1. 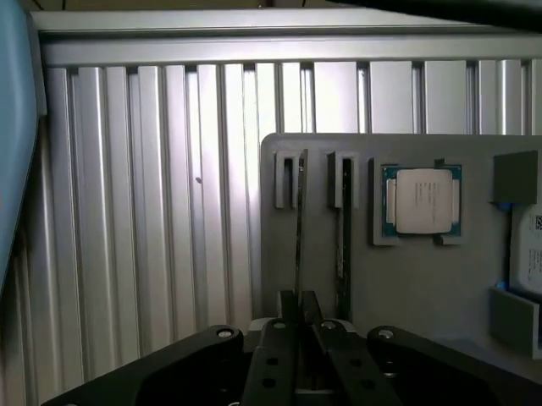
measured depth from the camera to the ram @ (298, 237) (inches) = 8.9
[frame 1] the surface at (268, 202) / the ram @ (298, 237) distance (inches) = 1.2
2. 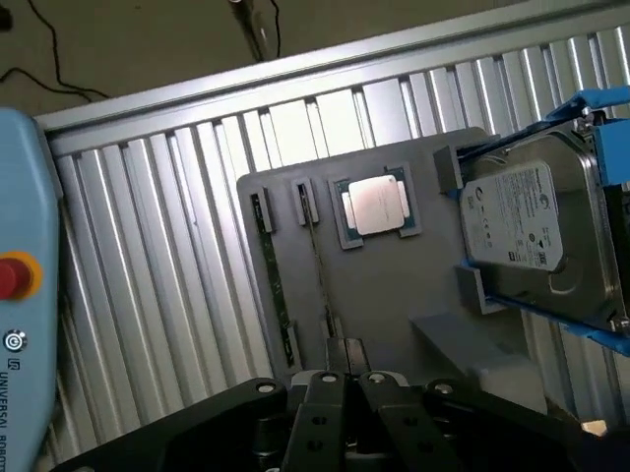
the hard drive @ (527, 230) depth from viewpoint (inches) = 8.7
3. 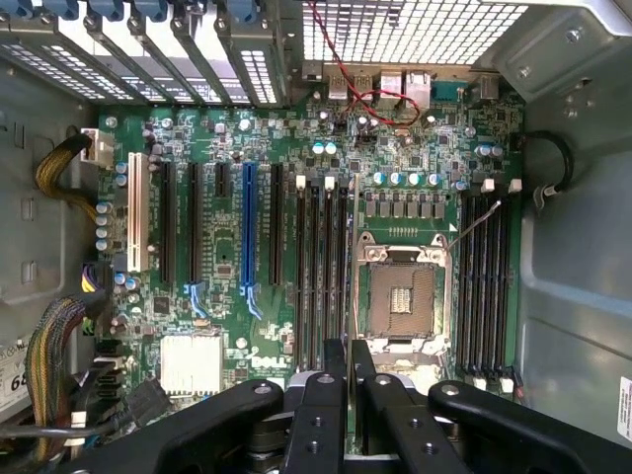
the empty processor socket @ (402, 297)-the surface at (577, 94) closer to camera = surface at (577, 94)
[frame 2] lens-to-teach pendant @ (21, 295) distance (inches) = 11.1
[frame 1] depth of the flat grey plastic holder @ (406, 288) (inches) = 9.1
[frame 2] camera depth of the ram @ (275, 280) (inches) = 11.9
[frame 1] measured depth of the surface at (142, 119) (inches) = 9.0
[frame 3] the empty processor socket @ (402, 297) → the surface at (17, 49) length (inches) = 11.0
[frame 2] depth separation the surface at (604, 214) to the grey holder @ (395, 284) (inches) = 5.9
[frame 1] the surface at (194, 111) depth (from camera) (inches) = 9.1
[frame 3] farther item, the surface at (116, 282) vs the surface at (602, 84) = surface at (116, 282)
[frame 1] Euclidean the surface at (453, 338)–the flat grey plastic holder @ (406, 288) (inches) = 2.0
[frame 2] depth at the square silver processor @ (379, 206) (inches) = 11.8
